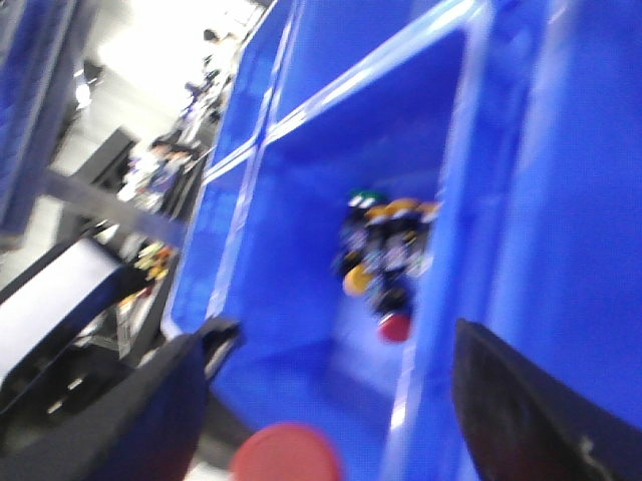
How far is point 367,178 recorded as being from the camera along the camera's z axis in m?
0.60

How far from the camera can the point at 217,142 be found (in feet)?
3.31

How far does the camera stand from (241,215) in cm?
63.7

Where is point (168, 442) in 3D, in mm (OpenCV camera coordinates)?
(-28, 40, 93)

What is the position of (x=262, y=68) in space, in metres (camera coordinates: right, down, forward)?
(-0.116, -0.334, 1.031)

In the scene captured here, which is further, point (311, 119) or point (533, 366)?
point (311, 119)

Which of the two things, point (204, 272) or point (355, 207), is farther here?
point (204, 272)

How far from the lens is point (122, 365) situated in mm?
229

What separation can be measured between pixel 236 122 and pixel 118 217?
12.22 inches

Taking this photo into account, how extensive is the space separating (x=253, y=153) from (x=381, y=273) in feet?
0.81

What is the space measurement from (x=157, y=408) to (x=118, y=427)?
0.01 m

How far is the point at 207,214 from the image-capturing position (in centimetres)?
105.3

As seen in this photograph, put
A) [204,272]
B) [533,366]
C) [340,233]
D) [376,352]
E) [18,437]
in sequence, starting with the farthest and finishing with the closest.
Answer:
[204,272]
[340,233]
[376,352]
[18,437]
[533,366]

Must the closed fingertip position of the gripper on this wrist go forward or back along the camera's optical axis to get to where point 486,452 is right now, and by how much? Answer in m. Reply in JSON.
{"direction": "back", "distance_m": 0.019}

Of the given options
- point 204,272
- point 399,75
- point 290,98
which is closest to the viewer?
point 399,75

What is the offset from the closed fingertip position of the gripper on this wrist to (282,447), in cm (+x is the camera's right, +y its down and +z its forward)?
(-1.5, 3.9, 4.5)

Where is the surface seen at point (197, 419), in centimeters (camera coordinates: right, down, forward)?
(-2.7, 4.2, 11.0)

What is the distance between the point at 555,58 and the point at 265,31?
79.1cm

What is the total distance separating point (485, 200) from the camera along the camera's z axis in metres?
0.24

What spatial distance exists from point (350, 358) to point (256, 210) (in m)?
0.22

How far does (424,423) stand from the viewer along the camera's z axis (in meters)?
0.23

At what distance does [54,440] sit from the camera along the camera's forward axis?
0.242 feet

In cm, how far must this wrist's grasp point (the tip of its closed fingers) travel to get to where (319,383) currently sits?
55.1

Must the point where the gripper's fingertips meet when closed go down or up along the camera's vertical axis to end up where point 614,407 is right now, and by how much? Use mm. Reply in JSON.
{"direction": "down", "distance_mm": 37}

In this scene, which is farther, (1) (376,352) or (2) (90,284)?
(1) (376,352)

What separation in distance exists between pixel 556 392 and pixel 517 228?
0.13m

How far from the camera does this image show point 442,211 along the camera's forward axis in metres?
0.24
